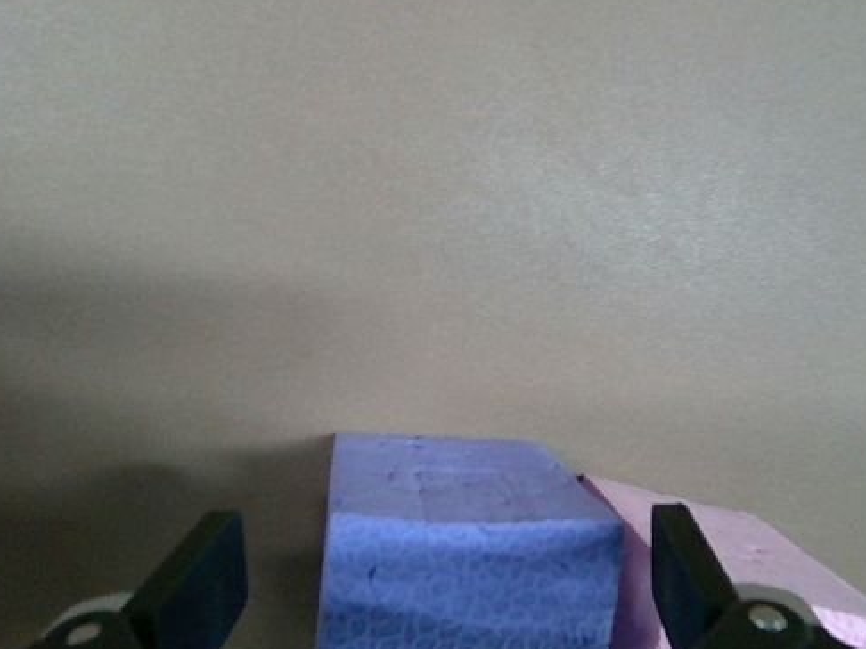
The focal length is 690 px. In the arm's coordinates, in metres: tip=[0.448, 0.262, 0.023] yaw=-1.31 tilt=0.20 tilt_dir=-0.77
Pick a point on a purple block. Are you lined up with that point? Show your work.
Purple block: pixel (464, 583)
Where the gripper would land: (448, 515)
Gap right in the image ≈ 0.000 m
Gap up in the image ≈ -0.001 m
Image right, in the arm's axes = (cos(yaw), sin(yaw)) = (cos(-1.31), sin(-1.31)) = (0.258, -0.966)
Image up, in the arm's axes = (-sin(yaw), cos(yaw)) = (0.966, 0.258)
Move = gap right × image right + gap up × image up = 0.000 × (0.258, -0.966) + (-0.001) × (0.966, 0.258) = (-0.001, 0.000) m
Goal = tip + move = (0.448, 0.262) + (-0.001, 0.000) = (0.447, 0.262) m
Distance to move = √((-0.001)² + 0.000²) = 0.001 m
Lined up (within 0.02 m)? 0.001 < 0.02, so yes
